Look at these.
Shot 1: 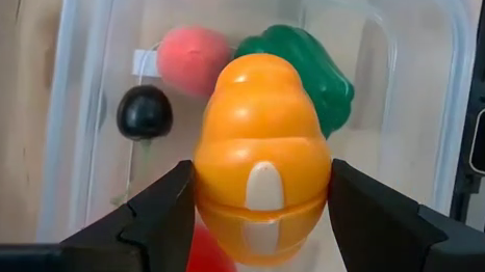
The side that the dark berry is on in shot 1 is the left.
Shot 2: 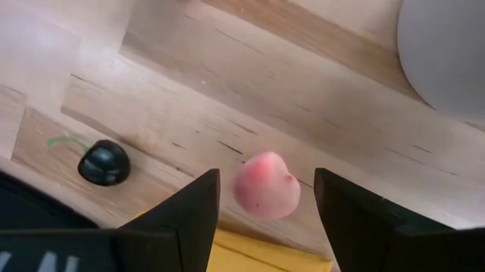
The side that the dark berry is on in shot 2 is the left.
